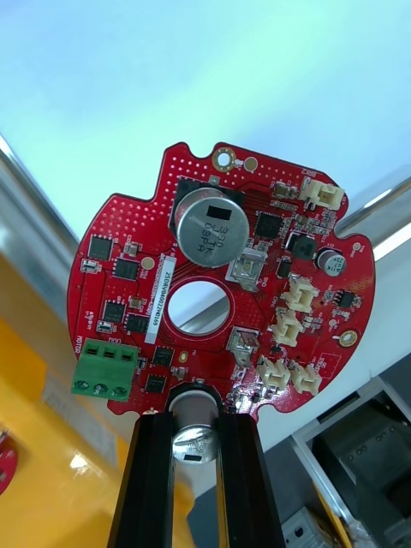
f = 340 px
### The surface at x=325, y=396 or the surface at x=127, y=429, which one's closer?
the surface at x=127, y=429

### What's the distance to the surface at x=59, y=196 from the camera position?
approx. 18.2cm

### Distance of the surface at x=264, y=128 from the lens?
approx. 19.9cm

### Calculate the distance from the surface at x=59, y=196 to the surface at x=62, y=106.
approx. 4.5cm

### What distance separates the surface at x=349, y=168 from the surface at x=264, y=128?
approx. 6.8cm

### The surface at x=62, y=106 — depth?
approx. 16.8cm

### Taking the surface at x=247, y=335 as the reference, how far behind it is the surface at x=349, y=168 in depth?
approx. 10.5cm

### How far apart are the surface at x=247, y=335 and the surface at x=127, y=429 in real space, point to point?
approx. 17.8cm

